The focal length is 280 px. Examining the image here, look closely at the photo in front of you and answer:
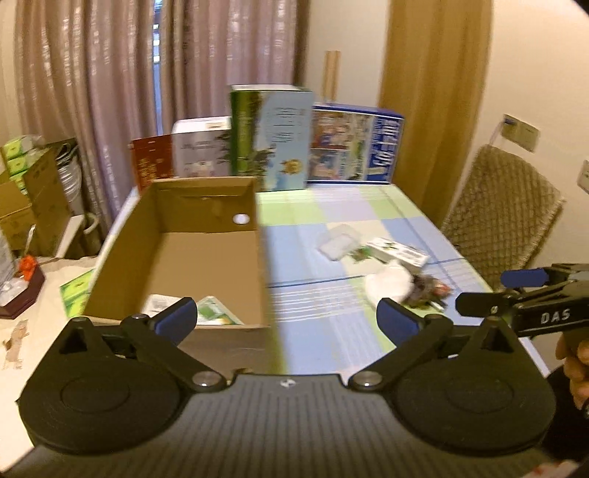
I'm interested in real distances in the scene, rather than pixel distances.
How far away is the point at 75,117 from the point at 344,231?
158.7 cm

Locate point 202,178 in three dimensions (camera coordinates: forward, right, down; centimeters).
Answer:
(49.7, -16.4, -10.1)

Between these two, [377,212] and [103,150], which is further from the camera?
[103,150]

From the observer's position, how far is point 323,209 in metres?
0.684

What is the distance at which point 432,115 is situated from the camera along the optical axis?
826 mm

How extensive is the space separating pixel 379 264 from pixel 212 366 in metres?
0.379

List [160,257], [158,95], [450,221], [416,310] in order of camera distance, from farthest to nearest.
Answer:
[158,95] → [450,221] → [160,257] → [416,310]

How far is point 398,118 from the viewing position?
2.293 ft

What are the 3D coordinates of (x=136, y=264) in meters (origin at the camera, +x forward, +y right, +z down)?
(0.406, -0.254, 0.055)

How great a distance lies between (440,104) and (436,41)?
0.801 feet

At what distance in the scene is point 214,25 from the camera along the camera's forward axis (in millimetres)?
1118

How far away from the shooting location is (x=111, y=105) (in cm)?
120.4

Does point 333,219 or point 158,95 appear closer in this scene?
point 333,219

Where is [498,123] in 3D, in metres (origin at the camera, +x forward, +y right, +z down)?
(0.772, 0.824, -0.424)

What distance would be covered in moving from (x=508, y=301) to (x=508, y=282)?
3.09 inches

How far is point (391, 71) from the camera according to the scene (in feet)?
2.319

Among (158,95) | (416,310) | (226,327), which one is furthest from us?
(158,95)

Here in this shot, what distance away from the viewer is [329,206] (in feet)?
2.278

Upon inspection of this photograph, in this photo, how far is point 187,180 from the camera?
0.494 m

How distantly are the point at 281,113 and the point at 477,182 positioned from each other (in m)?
0.804

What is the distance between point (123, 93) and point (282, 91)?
1219 mm

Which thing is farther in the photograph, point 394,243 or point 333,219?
point 333,219

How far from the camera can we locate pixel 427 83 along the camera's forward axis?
748mm
